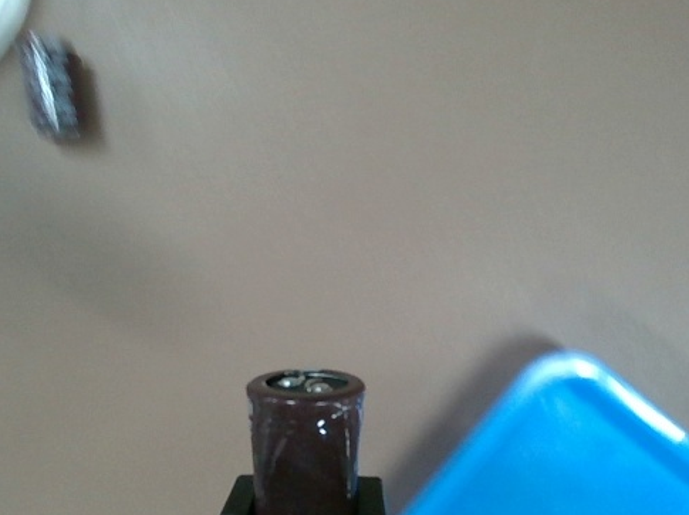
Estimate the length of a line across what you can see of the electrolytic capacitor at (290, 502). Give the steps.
Actual span ≈ 2.6 cm
Opposite edges: (255, 502), (357, 502)
Span in pixels = 357 − 255 = 102 px
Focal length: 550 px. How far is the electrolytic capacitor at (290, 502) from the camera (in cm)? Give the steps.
Distance = focal length × actual span / span in pixels = 550 × 2.6 / 102 = 14.0 cm
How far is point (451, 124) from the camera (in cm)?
33.7
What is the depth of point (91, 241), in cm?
34.0
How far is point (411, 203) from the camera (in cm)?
34.4
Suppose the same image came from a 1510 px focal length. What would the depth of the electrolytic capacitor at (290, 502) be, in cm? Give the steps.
Distance = focal length × actual span / span in pixels = 1510 × 2.6 / 102 = 38.5 cm
